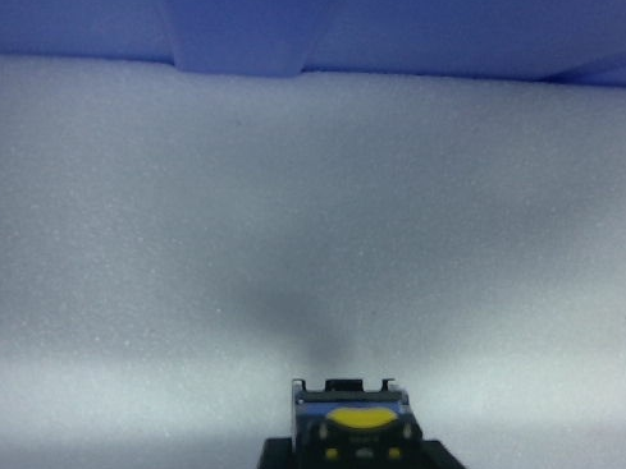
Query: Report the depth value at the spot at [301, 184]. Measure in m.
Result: 0.174 meters
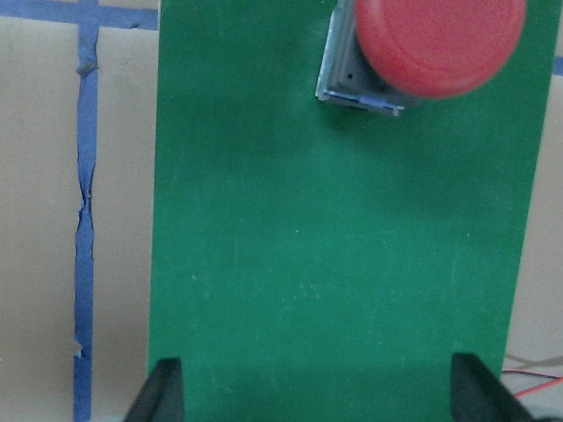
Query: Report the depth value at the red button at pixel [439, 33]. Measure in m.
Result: 0.115 meters
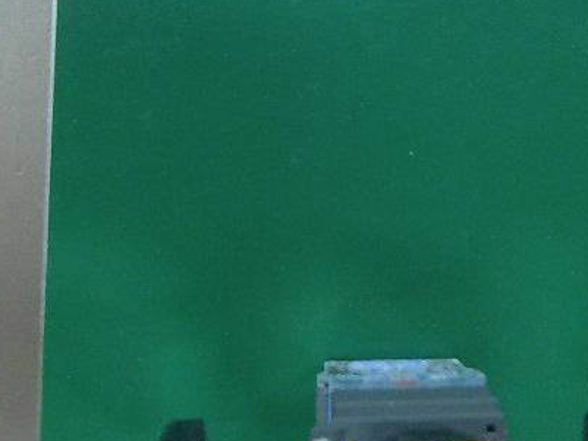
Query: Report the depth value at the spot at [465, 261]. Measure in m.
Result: 0.160 meters
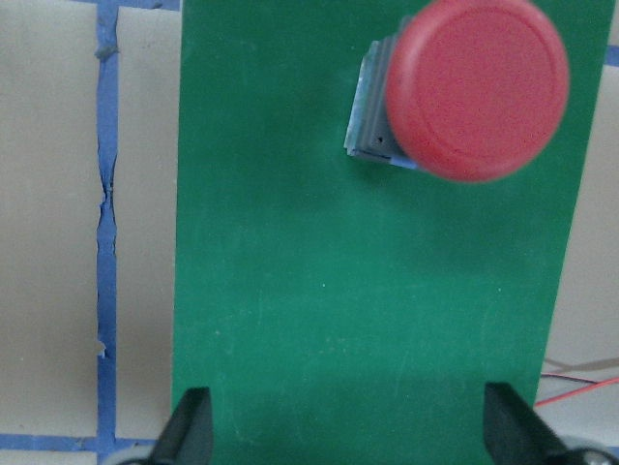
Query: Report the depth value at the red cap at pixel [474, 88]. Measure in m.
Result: 0.110 meters
